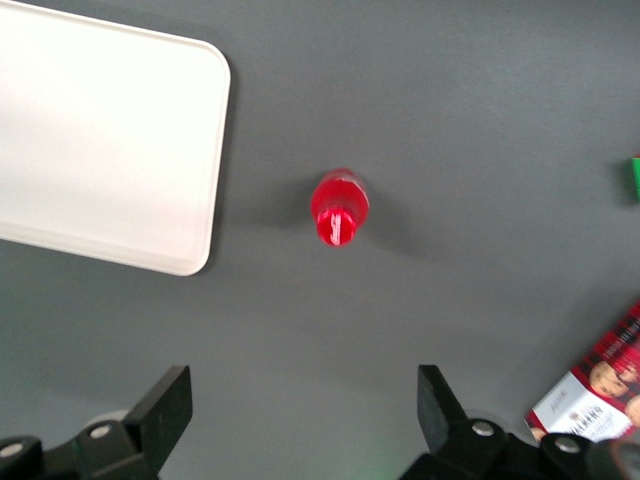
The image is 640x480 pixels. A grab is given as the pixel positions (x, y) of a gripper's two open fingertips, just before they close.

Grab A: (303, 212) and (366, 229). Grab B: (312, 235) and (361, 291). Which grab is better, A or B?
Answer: A

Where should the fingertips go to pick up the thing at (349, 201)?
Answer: [[304, 210], [370, 209]]

